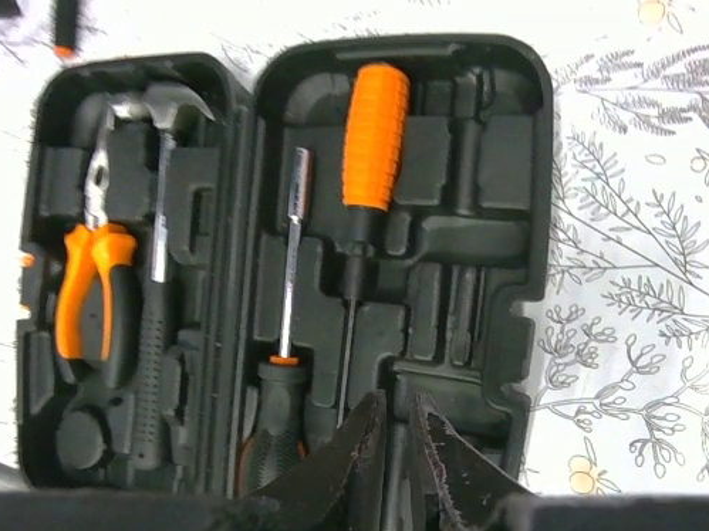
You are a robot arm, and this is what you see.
If the image were mirrored left-to-right, which side would the orange grip handle at (375,122) be on relative to the orange-and-black handle at (101,252), right or left?
left
With col = int(2 * x / width), which index would the orange-and-black handle at (101,252) get, column 0 or column 1?
column 0
